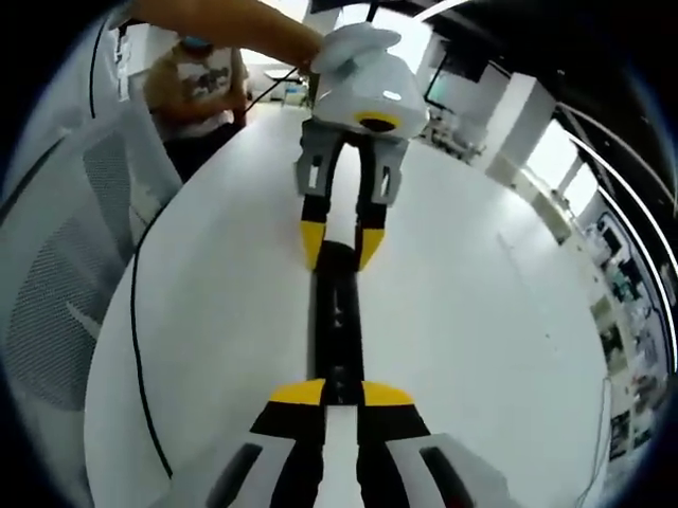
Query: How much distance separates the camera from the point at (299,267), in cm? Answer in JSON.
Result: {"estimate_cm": 21.3}
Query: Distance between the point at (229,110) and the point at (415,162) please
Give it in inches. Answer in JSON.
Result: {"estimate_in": 32.1}
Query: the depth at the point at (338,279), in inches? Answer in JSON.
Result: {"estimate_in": 7.7}
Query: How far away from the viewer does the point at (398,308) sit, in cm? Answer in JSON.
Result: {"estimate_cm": 21.4}
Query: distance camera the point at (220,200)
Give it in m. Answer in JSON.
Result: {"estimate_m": 0.242}
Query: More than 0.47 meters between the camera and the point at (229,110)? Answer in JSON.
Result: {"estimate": true}
